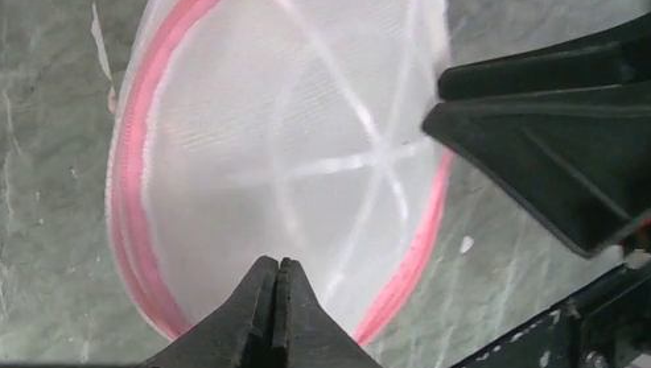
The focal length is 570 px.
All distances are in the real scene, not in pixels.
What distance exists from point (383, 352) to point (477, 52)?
0.163 metres

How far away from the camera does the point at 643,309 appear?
1.418 ft

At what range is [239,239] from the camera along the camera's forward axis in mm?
174

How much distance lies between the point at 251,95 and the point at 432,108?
0.250 feet

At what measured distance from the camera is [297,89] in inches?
7.23

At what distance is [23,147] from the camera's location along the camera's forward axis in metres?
0.180

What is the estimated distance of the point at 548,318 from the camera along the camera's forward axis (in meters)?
0.382

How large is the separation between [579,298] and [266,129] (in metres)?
0.309

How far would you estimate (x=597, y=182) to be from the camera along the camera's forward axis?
0.206 m

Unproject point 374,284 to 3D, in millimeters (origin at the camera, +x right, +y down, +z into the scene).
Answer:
(18, 38, 215)

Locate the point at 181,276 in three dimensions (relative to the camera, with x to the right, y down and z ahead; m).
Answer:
(-0.042, 0.027, 0.162)

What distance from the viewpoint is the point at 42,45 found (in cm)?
17.9

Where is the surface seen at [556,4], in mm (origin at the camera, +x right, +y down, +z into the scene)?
(129, -100, 326)

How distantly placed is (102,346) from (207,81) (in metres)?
0.111

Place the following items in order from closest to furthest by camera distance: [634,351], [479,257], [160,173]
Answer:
[160,173], [479,257], [634,351]

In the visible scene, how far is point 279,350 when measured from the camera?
3.37 inches

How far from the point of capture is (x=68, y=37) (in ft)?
0.599

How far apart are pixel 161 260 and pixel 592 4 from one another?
0.305m

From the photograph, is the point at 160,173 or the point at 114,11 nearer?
the point at 160,173

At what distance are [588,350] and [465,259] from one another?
0.508 feet

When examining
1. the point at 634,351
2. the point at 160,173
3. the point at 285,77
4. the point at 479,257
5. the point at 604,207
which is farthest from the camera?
the point at 634,351

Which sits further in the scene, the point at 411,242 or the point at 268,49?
the point at 411,242

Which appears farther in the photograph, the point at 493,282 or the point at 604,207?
the point at 493,282
